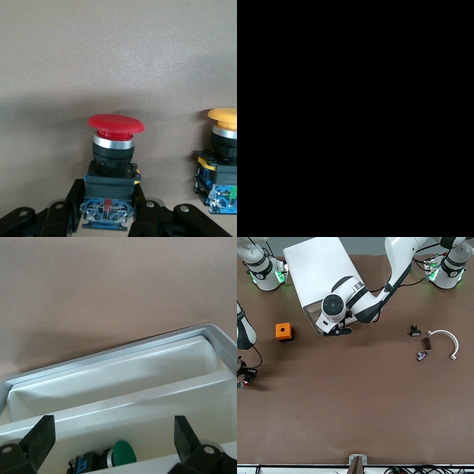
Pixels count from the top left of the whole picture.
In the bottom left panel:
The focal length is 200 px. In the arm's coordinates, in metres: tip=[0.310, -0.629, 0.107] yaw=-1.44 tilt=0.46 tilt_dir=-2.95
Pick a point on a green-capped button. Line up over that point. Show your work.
Green-capped button: pixel (118, 453)
Going straight down, the gripper lands at: (115, 402)
Gap right in the image ≈ 0.001 m
Gap up in the image ≈ -0.063 m
Image right, in the arm's axes = (cos(yaw), sin(yaw)) = (cos(-1.44), sin(-1.44)) = (0.130, -0.991)
Image up, in the arm's axes = (-sin(yaw), cos(yaw)) = (0.991, 0.130)
Move = gap right * image right + gap up * image up = 0.001 * (0.130, -0.991) + (-0.063) * (0.991, 0.130) = (-0.062, -0.009) m
Goal = tip + move = (0.310, -0.629) + (-0.062, -0.009) = (0.248, -0.638) m
Length of the move = sqrt((-0.062)^2 + (-0.009)^2) = 0.063 m
Lined up before moving (within 0.02 m)? 0.063 >= 0.02, so no
